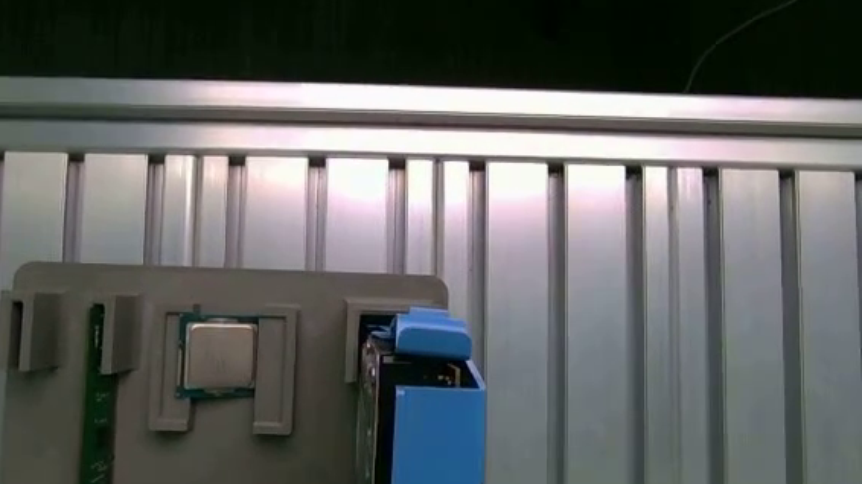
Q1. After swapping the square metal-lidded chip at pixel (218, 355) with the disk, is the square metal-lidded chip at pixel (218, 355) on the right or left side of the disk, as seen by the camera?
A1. right

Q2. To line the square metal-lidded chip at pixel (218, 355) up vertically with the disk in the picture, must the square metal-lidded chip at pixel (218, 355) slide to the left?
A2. no

